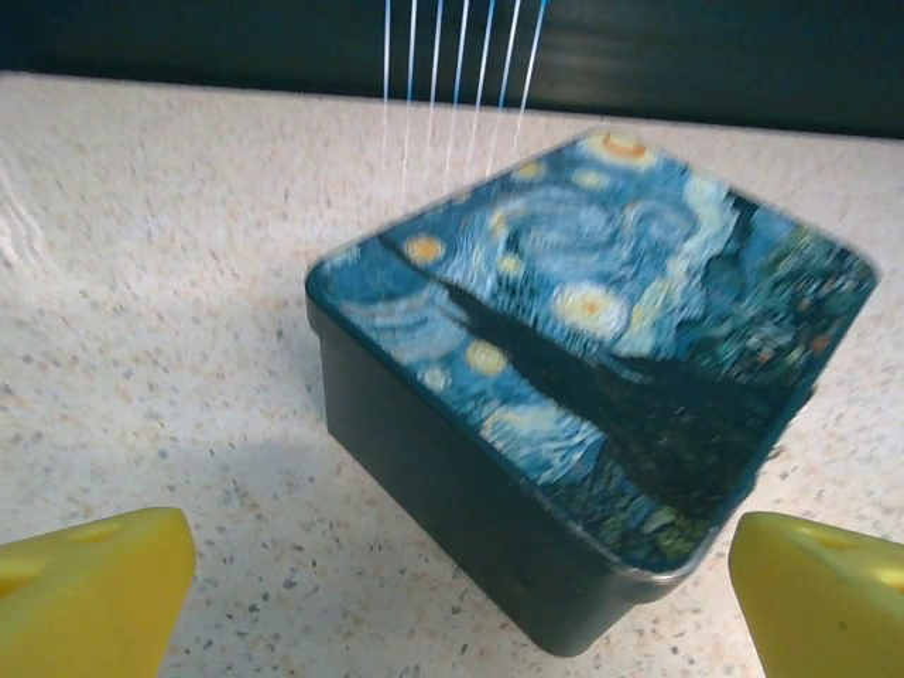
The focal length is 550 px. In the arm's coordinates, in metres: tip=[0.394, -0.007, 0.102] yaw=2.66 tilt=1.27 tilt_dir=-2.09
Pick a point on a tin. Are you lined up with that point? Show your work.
Tin: pixel (593, 383)
Going straight down, the gripper lands: below the image
Error right in the image ≈ 0.038 m
Error up in the image ≈ 0.053 m
Image right, in the arm's axes = (cos(yaw), sin(yaw)) = (cos(2.66), sin(2.66)) = (-0.886, 0.463)
Image up, in the arm's axes = (-sin(yaw), cos(yaw)) = (-0.463, -0.886)
Move = error right × image right + error up × image up = 0.038 × (-0.886, 0.463) + 0.053 × (-0.463, -0.886) = (-0.058, -0.029) m
Goal = tip + move = (0.394, -0.007) + (-0.058, -0.029) = (0.336, -0.036) m
Length of the move = √((-0.058)² + (-0.029)²) = 0.065 m
Lined up (within 0.02 m)? 0.065 ≥ 0.02, so no
